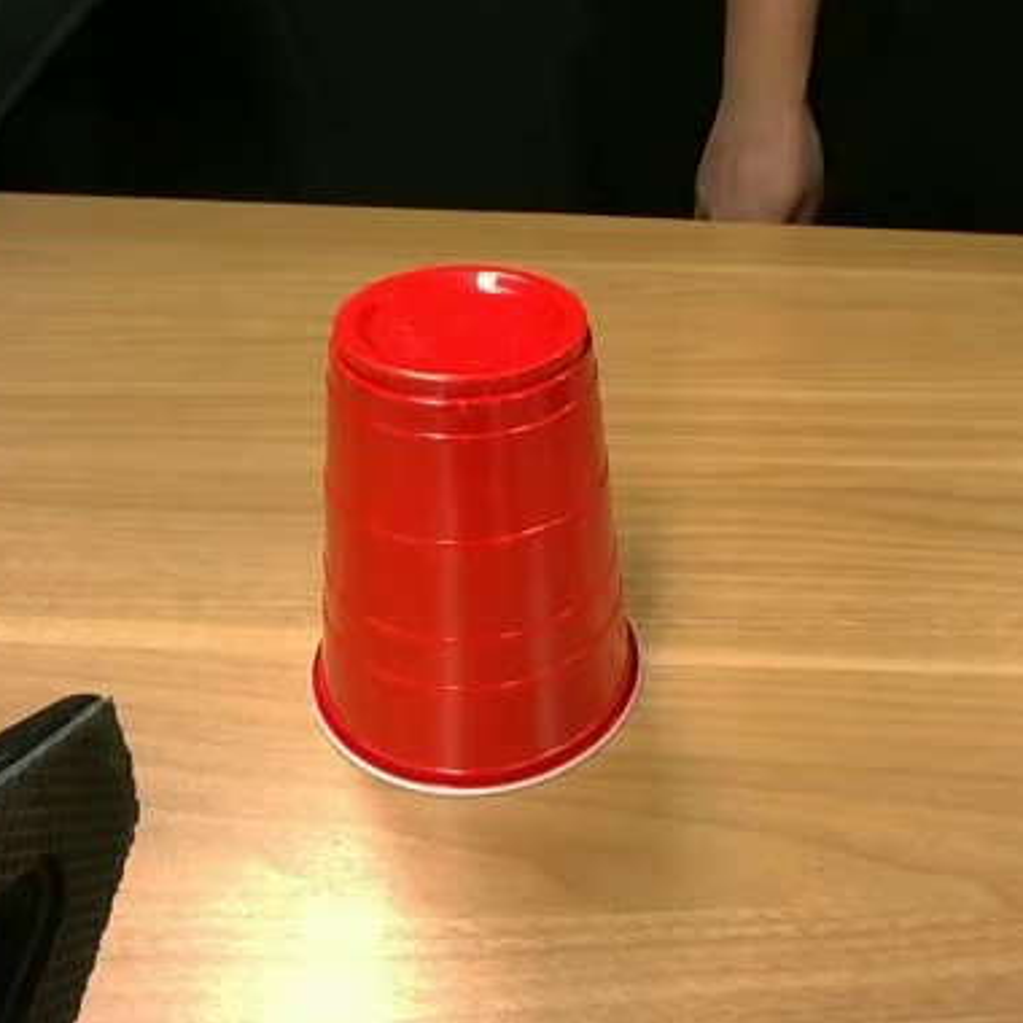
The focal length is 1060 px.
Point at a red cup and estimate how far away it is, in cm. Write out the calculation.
Pixel: (480, 650)
Endpoints: (475, 267), (475, 790)
Size in pixels = 790 - 267 = 523 px
Actual size ≈ 13.4 cm
Distance from the camera = focal length × actual size / size in pixels = 1060 × 13.4 / 523 = 27.2 cm
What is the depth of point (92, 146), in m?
0.711
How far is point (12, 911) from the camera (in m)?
0.066
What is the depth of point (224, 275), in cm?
52.5
